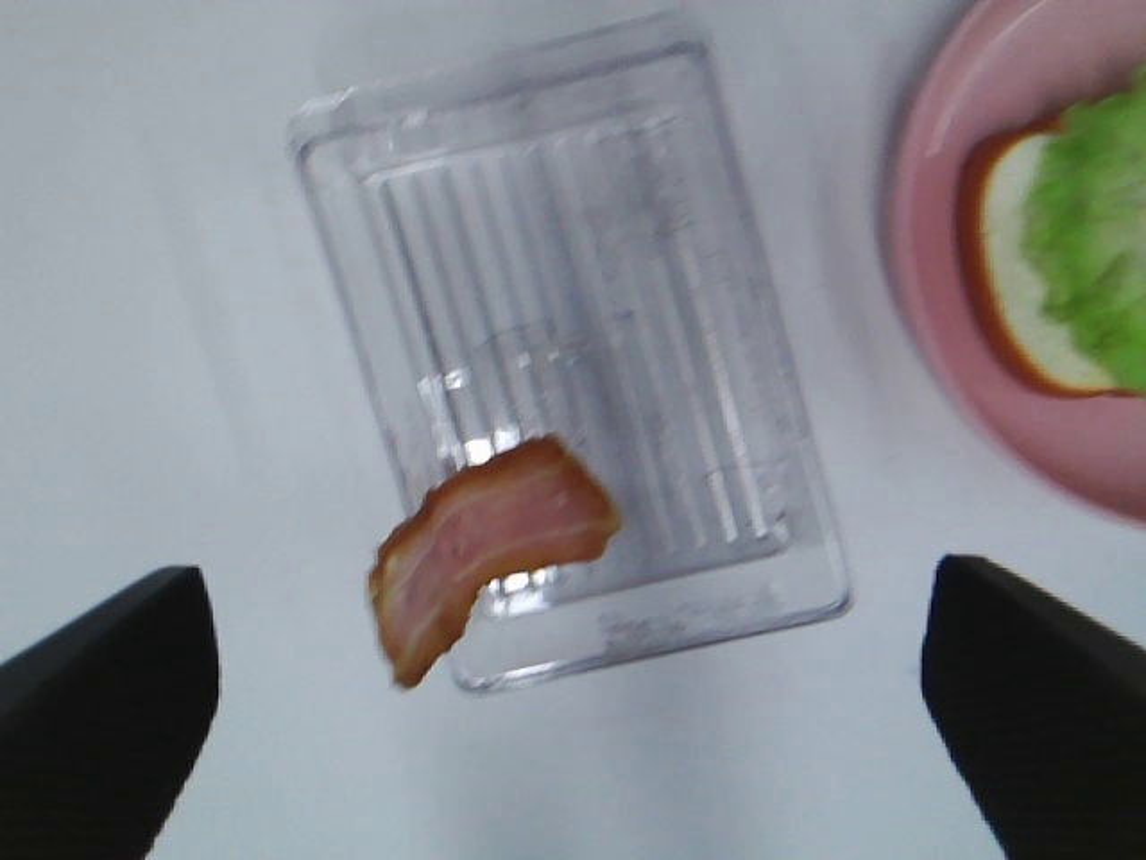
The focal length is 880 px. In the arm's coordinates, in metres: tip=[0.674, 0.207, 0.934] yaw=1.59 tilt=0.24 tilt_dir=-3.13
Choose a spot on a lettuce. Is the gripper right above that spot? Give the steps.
Lettuce: pixel (1084, 240)
Going straight down, the gripper lands at: (557, 407)
Offset right in the picture ≈ 0.171 m
Offset up in the picture ≈ 0.062 m
Picture right, in the arm's axes = (cos(yaw), sin(yaw)) = (cos(1.59), sin(1.59)) = (-0.019, 1.000)
Picture up, in the arm's axes = (-sin(yaw), cos(yaw)) = (-1.000, -0.019)
Move = offset right × picture right + offset up × picture up = 0.171 × (-0.019, 1.000) + 0.062 × (-1.000, -0.019) = (-0.065, 0.170) m
Target = tip + move = (0.674, 0.207) + (-0.065, 0.170) = (0.609, 0.377) m
Distance to move = √((-0.065)² + 0.170²) = 0.182 m
Lined up (within 0.02 m)? 0.182 ≥ 0.02, so no
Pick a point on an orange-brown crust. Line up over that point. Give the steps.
Orange-brown crust: pixel (539, 455)
Going straight down, the gripper lands at: (557, 407)
Offset right in the picture ≈ -0.006 m
Offset up in the picture ≈ -0.017 m
Picture right, in the arm's axes = (cos(yaw), sin(yaw)) = (cos(1.59), sin(1.59)) = (-0.019, 1.000)
Picture up, in the arm's axes = (-sin(yaw), cos(yaw)) = (-1.000, -0.019)
Move = offset right × picture right + offset up × picture up = -0.006 × (-0.019, 1.000) + (-0.017) × (-1.000, -0.019) = (0.017, -0.006) m
Target = tip + move = (0.674, 0.207) + (0.017, -0.006) = (0.691, 0.201) m
Distance to move = √(0.017² + (-0.006)²) = 0.018 m
Lined up before moving (within 0.02 m)? 0.018 < 0.02, so yes
